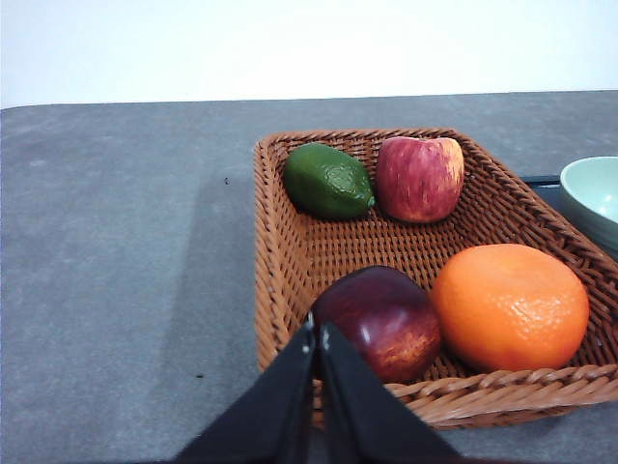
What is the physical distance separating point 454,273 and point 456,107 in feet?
1.686

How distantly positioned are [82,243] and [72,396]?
0.515 feet

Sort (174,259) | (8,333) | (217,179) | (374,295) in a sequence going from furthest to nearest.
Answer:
(217,179) > (174,259) > (8,333) > (374,295)

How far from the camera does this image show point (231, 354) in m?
0.265

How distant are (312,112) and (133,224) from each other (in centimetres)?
35.1

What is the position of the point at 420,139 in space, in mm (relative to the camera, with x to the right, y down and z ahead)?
(76, -70, 337)

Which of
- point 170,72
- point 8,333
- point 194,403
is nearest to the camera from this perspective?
point 194,403

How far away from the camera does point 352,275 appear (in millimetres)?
223

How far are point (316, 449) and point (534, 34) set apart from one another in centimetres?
73.3

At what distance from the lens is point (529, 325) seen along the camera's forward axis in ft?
0.663

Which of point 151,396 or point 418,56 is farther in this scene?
point 418,56

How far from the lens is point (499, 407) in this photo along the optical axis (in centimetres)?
17.2

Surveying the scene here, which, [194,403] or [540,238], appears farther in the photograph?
[540,238]

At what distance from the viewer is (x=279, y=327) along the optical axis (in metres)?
0.198

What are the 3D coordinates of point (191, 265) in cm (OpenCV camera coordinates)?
(-10.0, 2.6, 33.7)

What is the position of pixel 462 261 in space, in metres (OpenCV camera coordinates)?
(0.076, 0.016, 0.239)

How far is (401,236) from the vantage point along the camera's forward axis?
35.6 cm

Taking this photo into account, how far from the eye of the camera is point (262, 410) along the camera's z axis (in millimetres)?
81

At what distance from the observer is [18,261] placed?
337mm

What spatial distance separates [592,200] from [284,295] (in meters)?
0.297

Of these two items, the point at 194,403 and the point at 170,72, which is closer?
the point at 194,403

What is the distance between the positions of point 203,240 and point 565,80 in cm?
70.5

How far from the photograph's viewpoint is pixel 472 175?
370mm
